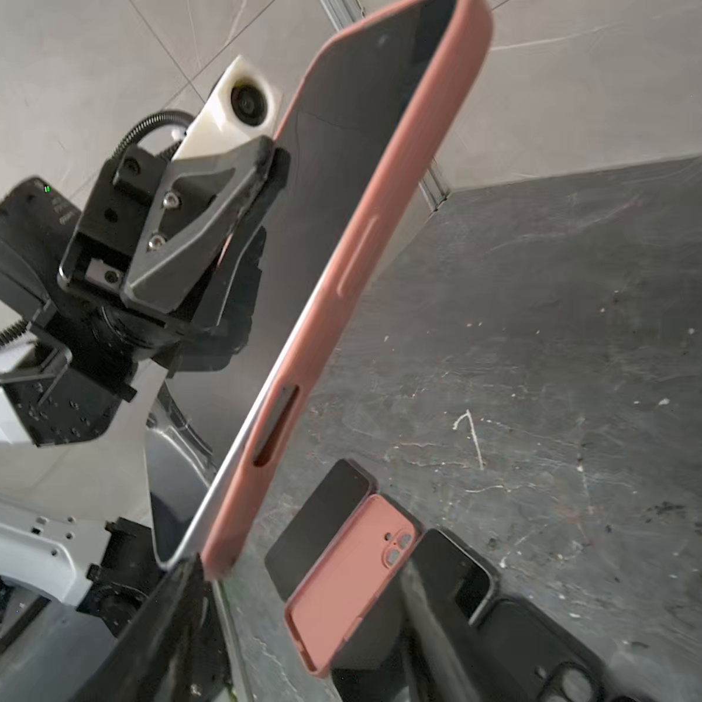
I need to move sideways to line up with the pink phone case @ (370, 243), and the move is 17 mm to the right.
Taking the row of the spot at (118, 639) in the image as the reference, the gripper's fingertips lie above it.
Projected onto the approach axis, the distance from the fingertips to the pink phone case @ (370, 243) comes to 28 mm.
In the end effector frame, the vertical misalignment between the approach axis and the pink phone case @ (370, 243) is 68 mm up.
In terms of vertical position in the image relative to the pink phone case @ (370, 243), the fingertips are further down.
